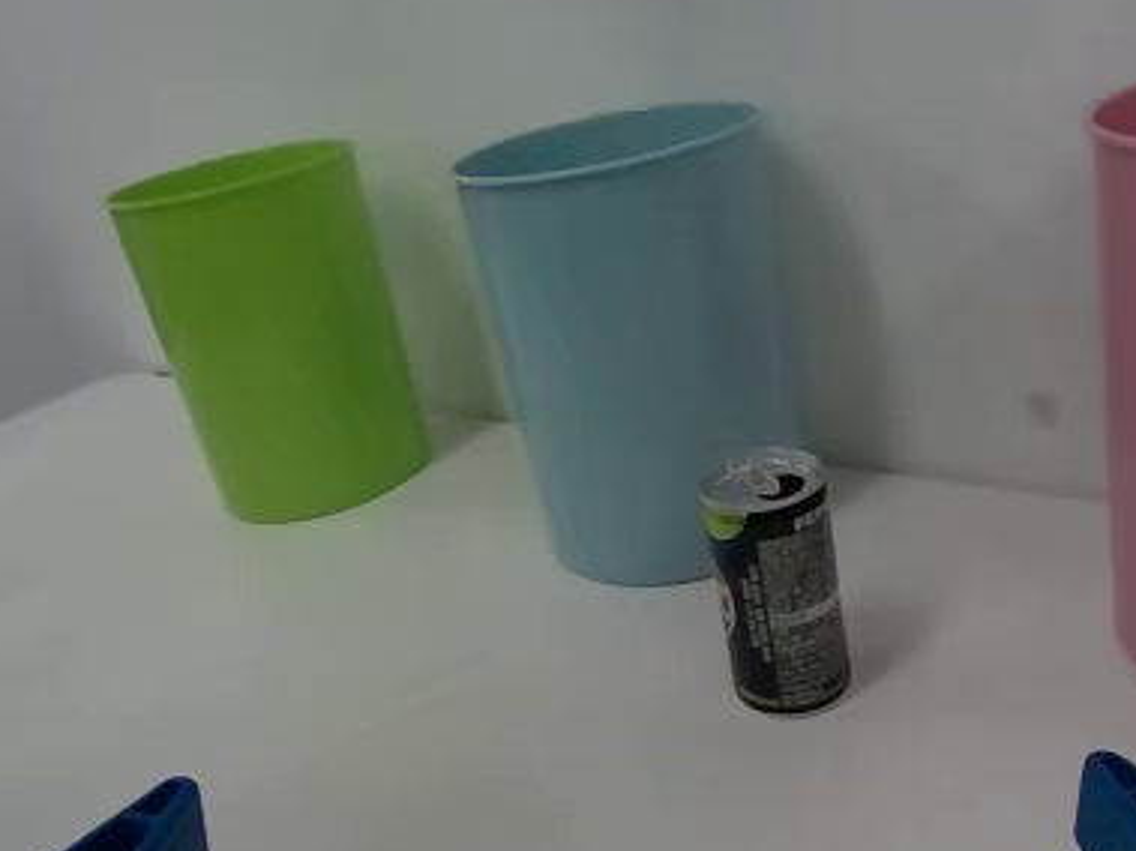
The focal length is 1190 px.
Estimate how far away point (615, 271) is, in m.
0.548
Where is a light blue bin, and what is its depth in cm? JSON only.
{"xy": [633, 310], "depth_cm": 55.7}
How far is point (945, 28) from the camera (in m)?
0.558
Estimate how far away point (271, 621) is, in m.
0.662
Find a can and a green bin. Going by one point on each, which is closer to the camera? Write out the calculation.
Can: at (768, 528), depth ≈ 46.3 cm
Green bin: at (274, 310), depth ≈ 72.7 cm
Depths: 46.3 < 72.7
Answer: can
